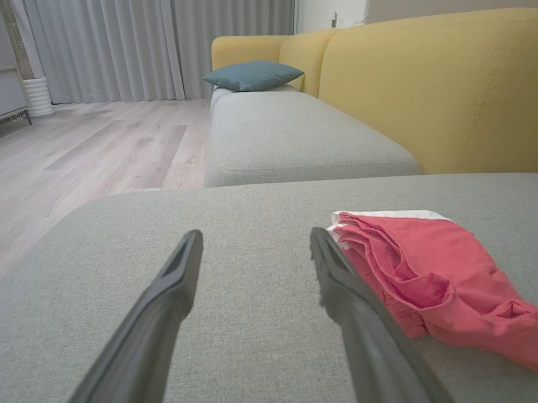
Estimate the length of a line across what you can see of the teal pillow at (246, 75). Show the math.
Physical size: about 64.2 cm
Endpoints: (204, 77), (302, 74)
Apparent size = sqrt((302 - 204)^2 + (77 - 74)^2) = 98 px
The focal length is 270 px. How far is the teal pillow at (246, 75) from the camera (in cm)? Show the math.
Distance from the camera = focal length * physical size / apparent size = 270 * 64.2 / 98 = 176.9 cm
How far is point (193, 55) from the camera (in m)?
3.33
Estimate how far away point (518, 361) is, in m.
0.18
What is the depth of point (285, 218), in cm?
37.6
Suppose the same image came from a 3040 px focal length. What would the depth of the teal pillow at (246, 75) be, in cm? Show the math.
Distance from the camera = focal length * physical size / apparent size = 3040 * 64.2 / 98 = 1991.5 cm
